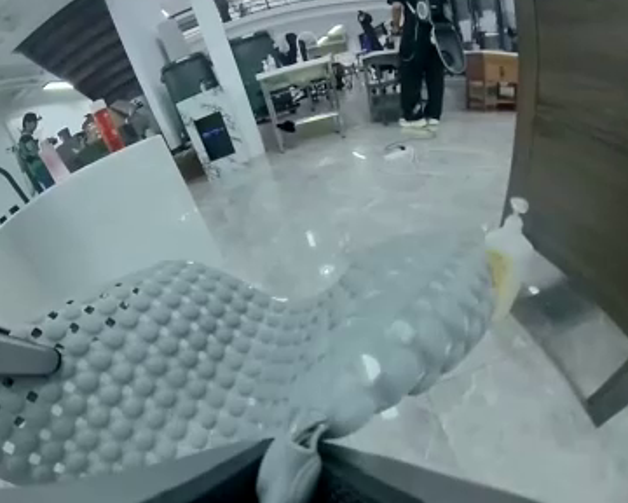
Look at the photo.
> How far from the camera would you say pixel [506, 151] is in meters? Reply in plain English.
The distance between the lens and pixel [506, 151] is 1.70 m.
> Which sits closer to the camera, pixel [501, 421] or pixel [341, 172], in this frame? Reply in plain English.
In the depth comparison of pixel [501, 421] and pixel [341, 172], the closer one is pixel [501, 421].
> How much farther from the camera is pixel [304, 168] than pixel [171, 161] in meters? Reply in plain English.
The distance from the camera to pixel [304, 168] minus the distance to pixel [171, 161] comes out to 1.16 m.
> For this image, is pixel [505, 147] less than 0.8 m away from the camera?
no
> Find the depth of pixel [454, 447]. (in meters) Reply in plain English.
From the lens, pixel [454, 447] is about 0.38 m away.
